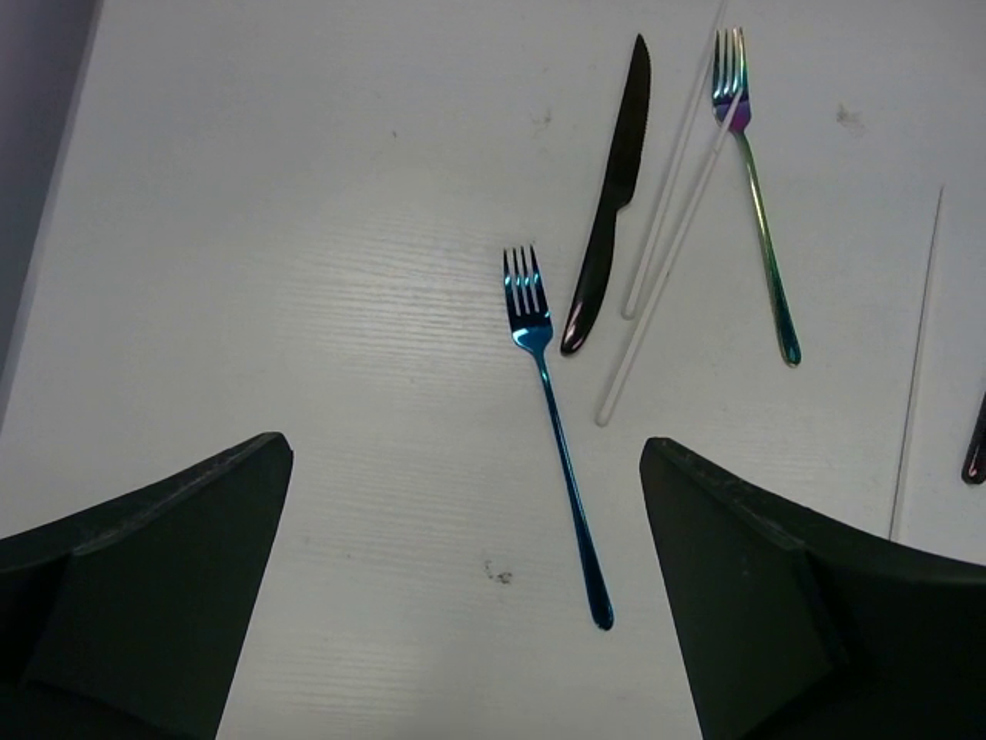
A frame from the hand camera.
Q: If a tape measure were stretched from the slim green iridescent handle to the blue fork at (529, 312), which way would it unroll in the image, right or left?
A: left
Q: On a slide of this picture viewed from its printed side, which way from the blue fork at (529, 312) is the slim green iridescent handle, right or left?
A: right
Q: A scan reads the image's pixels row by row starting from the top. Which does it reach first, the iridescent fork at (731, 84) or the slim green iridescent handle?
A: the iridescent fork
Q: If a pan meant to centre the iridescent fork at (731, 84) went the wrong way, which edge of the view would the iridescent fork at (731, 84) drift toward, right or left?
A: right
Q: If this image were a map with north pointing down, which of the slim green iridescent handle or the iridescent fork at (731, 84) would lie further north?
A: the slim green iridescent handle
